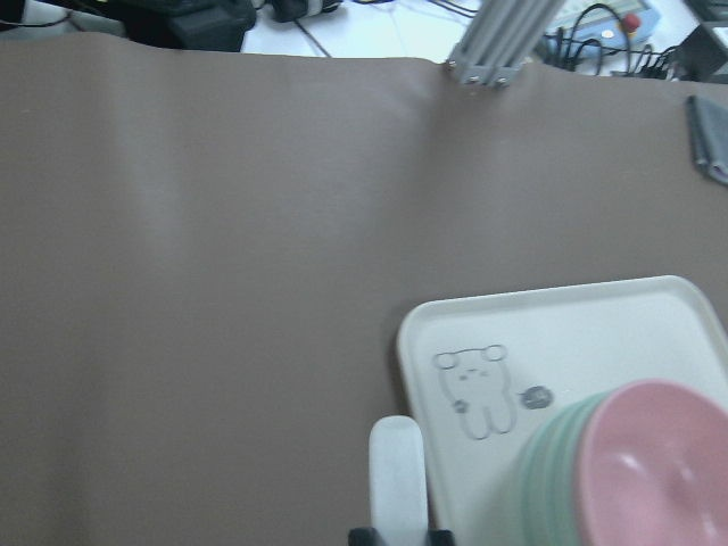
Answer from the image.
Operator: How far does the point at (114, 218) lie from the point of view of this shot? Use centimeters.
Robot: Roughly 35.3 cm
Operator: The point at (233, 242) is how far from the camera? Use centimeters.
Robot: Roughly 37.2 cm
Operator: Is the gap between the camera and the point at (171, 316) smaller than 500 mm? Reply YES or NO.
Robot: YES
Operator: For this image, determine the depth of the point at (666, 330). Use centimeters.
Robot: Roughly 46.0 cm
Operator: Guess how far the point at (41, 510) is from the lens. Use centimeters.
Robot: Roughly 26.8 cm
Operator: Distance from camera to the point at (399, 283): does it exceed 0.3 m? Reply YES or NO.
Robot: YES
